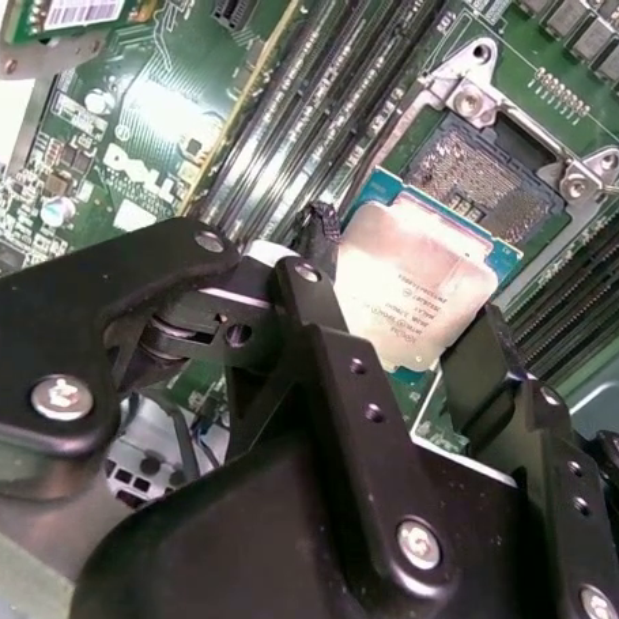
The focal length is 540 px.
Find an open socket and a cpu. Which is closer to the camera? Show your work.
Open socket: at (494, 174), depth ≈ 18.1 cm
Cpu: at (421, 272), depth ≈ 13.9 cm
Depths: 13.9 < 18.1
Closer to the camera: cpu
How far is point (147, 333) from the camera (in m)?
0.099
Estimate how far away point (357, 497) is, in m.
0.064
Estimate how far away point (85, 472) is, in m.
0.060
